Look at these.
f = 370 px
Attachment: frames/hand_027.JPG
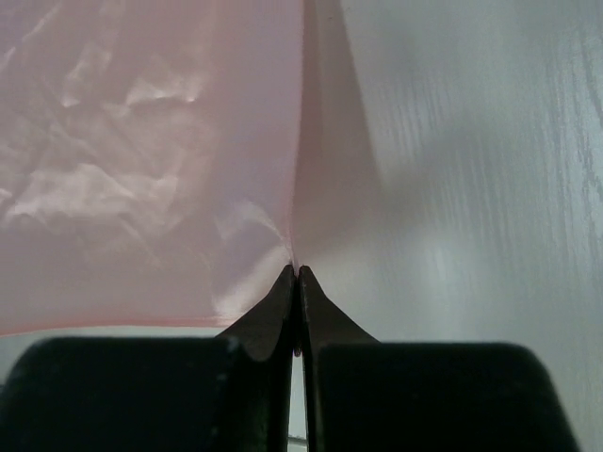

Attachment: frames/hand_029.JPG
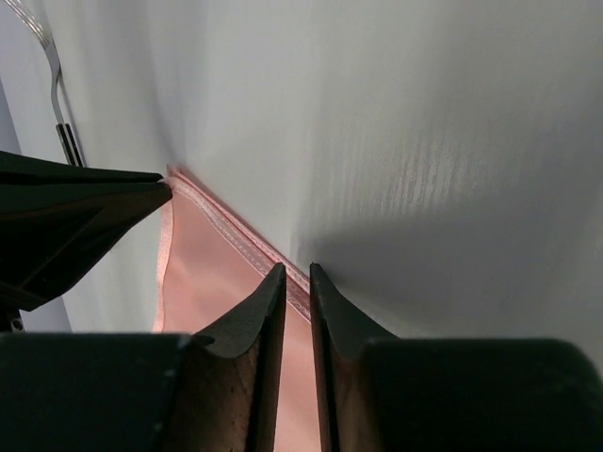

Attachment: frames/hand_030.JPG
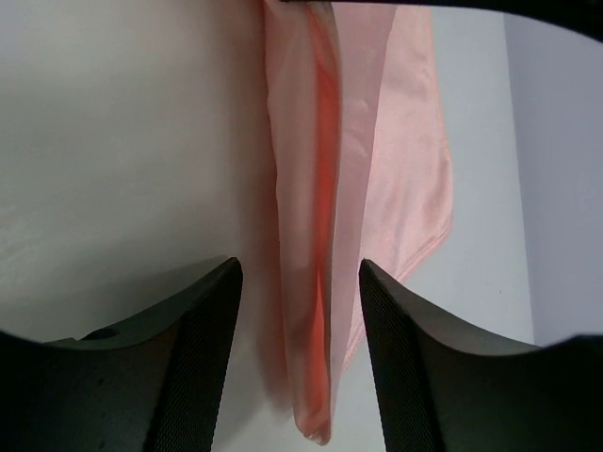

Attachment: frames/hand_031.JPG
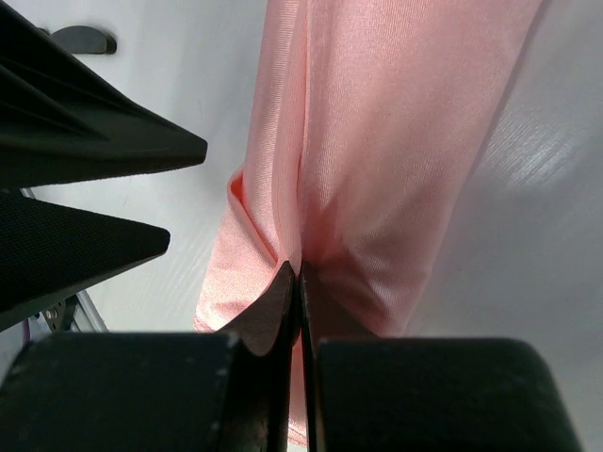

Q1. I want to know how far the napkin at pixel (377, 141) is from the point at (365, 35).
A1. 0.033 metres

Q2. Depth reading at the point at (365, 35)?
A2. 0.116 metres

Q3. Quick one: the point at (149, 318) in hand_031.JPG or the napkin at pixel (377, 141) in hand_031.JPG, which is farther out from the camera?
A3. the point at (149, 318) in hand_031.JPG

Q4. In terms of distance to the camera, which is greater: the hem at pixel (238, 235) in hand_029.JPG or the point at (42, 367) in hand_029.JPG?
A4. the hem at pixel (238, 235) in hand_029.JPG

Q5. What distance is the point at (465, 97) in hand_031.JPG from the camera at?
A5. 0.104 metres

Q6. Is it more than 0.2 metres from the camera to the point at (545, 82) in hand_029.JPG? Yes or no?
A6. no

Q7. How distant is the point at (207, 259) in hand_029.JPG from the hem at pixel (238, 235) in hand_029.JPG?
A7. 0.039 metres

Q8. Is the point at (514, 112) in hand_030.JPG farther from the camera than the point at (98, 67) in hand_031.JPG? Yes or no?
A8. yes

